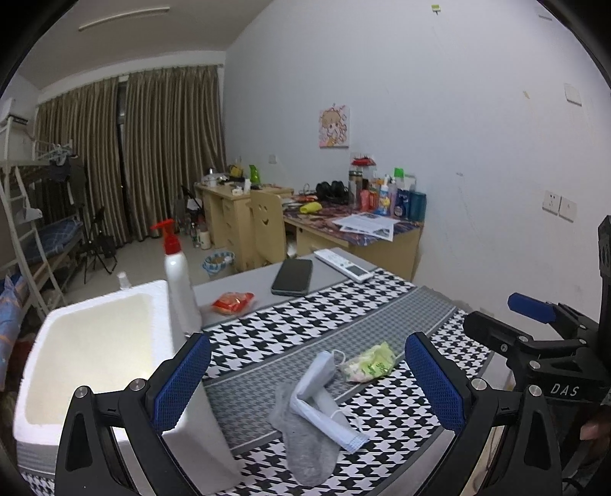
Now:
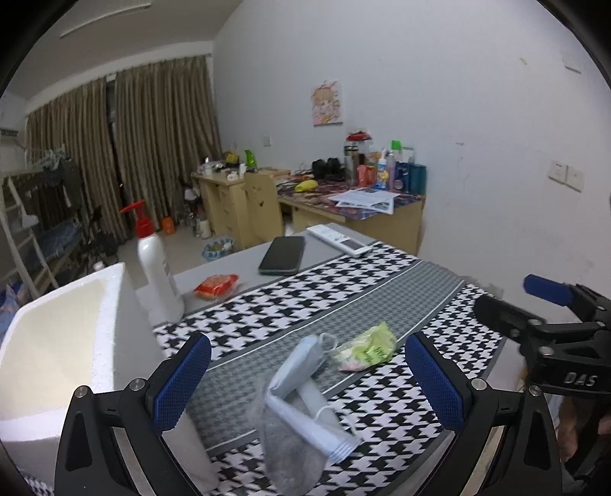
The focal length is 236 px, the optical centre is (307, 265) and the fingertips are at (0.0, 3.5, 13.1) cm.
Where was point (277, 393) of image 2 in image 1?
[302, 398]
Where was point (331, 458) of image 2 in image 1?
[344, 451]
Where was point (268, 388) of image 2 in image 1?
[294, 394]
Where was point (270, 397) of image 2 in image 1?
[297, 400]
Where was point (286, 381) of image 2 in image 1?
[308, 388]
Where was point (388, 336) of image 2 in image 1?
[389, 354]
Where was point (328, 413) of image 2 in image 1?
[340, 415]
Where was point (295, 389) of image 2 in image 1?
[311, 396]
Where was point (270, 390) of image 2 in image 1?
[296, 395]
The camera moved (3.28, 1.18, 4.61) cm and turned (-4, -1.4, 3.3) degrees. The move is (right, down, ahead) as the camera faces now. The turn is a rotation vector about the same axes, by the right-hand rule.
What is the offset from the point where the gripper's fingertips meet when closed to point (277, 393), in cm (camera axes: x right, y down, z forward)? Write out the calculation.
In image 1: (302, 398)
Lens distortion: too large to triangulate
Estimated depth ~ 19.0 cm
Right of the camera ~ -2.7 cm
Down from the camera ~ 11.6 cm
From the fingertips = (right, down, depth) - fingertips = (-2.7, 11.6, 19.0) - (0.0, 3.5, 13.1) = (-2.7, 8.1, 5.9) cm
Between the fingers? no
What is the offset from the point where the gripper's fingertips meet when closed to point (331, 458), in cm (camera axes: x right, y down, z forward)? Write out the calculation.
In image 1: (344, 451)
Lens distortion: significant, but it mostly cancels in the depth
Without the rotation = (344, 451) rotated by (4, 1.4, -3.3) degrees = (358, 424)
Shift in y = 424 - 458 = -34 px
Pixels from centre = 424 - 265 = 159 px
Depth = (focal length * move down - pixels from centre * move ahead) / shift = (236 * 1.18 - 159 * 4.61) / (-34) = (278.48 - 732.99) / (-34) = -454.51 / (-34) = 13.4 cm
Right of the camera ~ 1.8 cm
Down from the camera ~ 14.7 cm
From the fingertips = (right, down, depth) - fingertips = (1.8, 14.7, 13.4) - (0.0, 3.5, 13.1) = (1.8, 11.2, 0.3) cm
Between the fingers? no
